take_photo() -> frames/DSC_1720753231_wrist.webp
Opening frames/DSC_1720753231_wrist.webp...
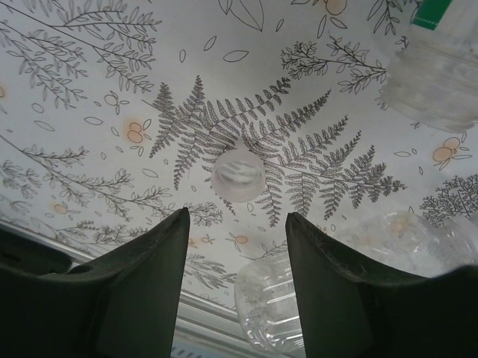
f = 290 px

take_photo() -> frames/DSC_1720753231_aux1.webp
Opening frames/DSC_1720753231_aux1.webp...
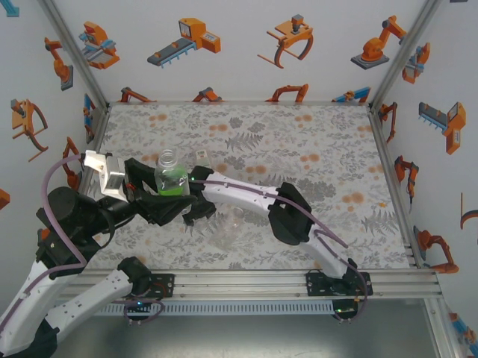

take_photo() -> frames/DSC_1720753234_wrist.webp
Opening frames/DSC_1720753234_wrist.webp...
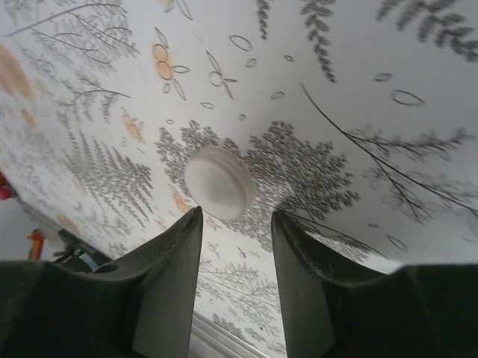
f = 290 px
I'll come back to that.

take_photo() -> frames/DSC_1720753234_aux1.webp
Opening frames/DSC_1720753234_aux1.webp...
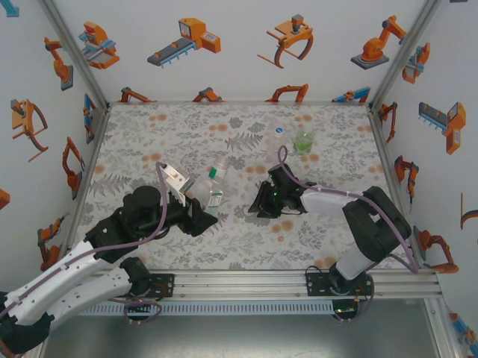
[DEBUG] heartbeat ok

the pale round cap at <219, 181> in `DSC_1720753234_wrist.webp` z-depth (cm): 15.1
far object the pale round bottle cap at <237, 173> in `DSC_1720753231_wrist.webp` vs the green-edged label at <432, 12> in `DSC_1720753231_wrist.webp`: pale round bottle cap
